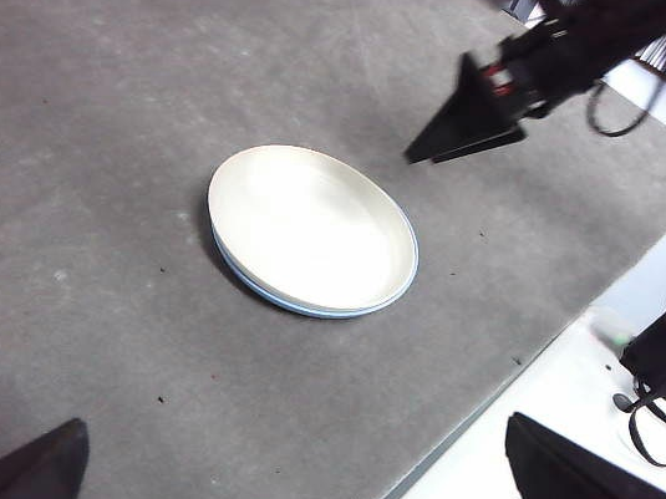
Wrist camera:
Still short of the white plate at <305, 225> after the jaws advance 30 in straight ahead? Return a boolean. false
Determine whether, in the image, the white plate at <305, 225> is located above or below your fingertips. above
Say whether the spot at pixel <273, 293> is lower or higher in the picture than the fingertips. higher
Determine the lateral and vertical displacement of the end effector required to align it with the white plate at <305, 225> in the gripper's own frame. right: 0.2 in and down: 2.2 in
